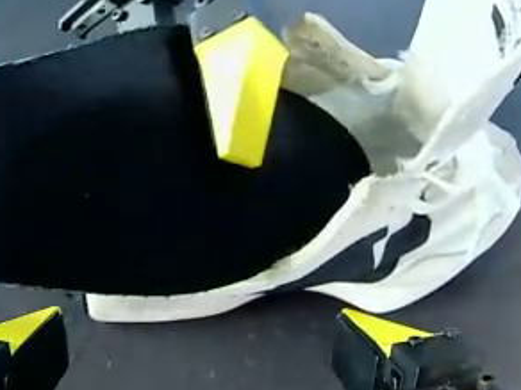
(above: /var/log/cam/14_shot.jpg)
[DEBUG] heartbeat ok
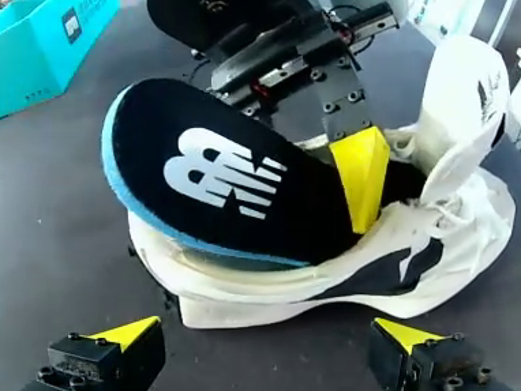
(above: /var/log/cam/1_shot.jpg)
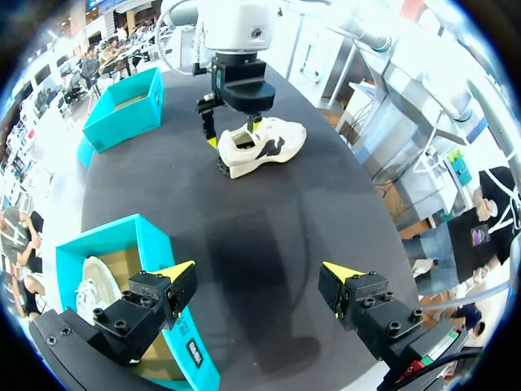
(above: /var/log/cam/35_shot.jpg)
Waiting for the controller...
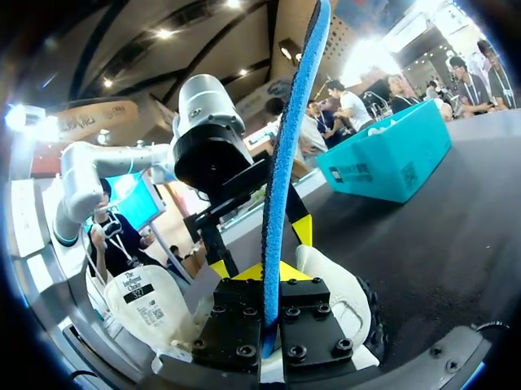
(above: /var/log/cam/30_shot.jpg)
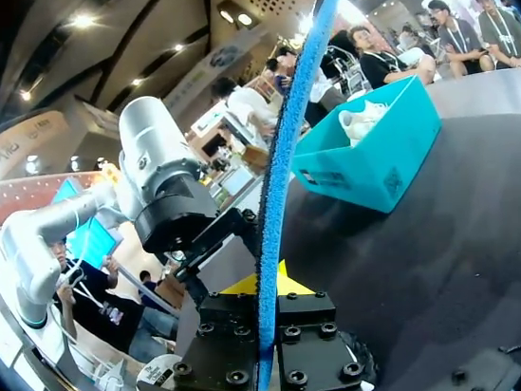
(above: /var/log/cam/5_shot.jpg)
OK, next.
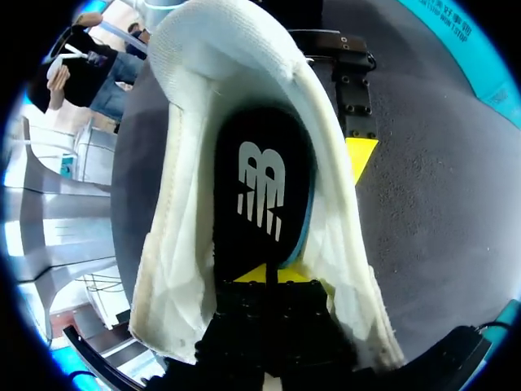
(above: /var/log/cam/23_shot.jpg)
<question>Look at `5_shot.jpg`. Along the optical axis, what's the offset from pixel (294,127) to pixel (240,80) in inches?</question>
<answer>227.3 inches</answer>
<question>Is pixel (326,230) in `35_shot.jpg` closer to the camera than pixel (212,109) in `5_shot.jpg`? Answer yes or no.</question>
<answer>yes</answer>
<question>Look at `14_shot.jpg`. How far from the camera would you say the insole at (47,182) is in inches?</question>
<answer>3.0 inches</answer>
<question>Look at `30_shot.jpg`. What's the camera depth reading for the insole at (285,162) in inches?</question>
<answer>2.4 inches</answer>
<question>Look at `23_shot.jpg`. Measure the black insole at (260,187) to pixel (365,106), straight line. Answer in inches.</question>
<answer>3.1 inches</answer>
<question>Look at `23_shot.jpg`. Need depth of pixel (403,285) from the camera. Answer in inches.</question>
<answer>4.1 inches</answer>
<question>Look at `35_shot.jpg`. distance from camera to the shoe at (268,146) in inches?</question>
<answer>16.3 inches</answer>
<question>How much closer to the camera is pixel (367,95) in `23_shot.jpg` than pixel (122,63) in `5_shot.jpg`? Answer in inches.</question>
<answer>148.7 inches</answer>
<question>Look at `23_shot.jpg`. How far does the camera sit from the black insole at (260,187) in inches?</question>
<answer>3.7 inches</answer>
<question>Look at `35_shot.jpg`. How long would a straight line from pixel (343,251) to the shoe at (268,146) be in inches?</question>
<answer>13.0 inches</answer>
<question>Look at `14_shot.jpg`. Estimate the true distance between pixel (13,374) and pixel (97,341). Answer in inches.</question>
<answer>4.8 inches</answer>
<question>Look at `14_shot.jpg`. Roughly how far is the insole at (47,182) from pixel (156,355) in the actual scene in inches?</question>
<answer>5.3 inches</answer>
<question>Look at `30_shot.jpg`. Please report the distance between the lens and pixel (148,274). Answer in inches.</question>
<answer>4.9 inches</answer>
